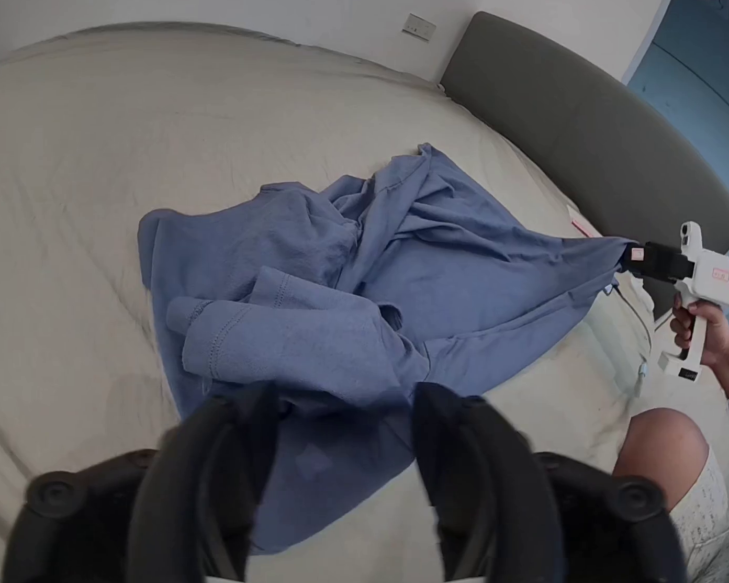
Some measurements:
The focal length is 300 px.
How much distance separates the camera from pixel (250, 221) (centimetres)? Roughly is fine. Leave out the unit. 25
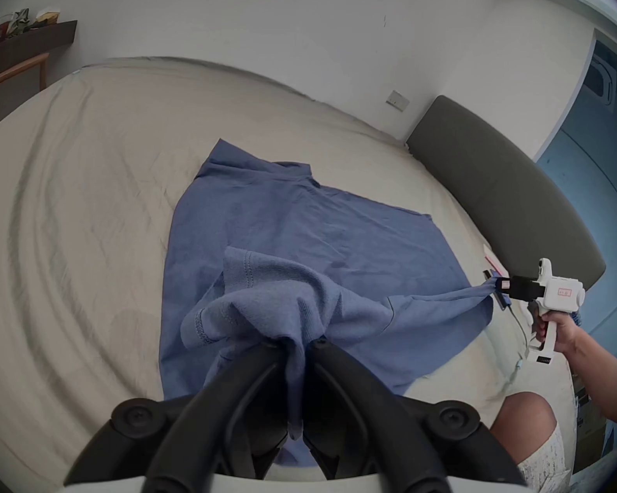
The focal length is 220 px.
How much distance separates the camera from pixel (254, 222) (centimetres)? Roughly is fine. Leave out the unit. 28
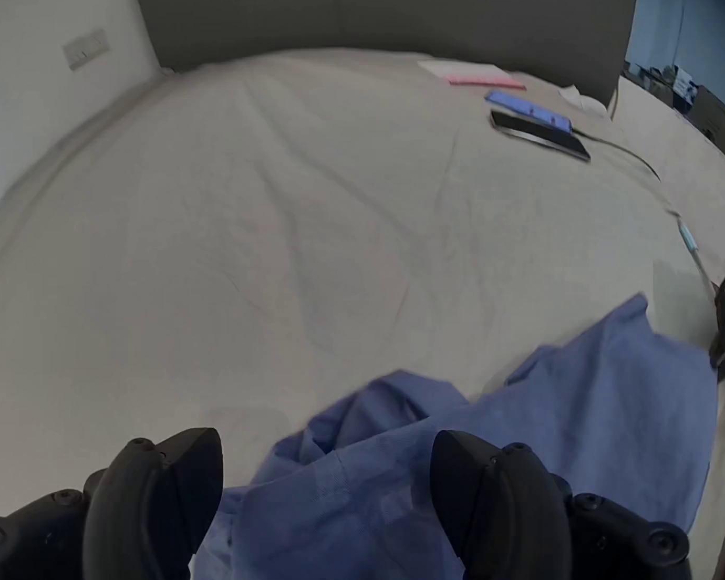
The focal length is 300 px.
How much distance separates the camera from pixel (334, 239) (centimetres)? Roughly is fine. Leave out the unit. 22
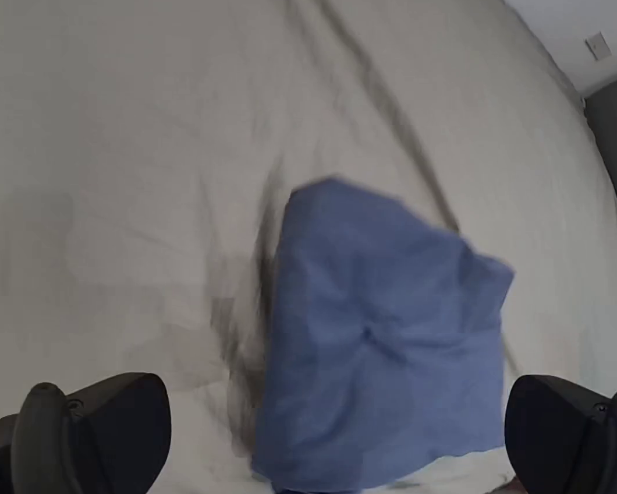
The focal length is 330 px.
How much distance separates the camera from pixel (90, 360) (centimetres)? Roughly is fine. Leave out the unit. 14
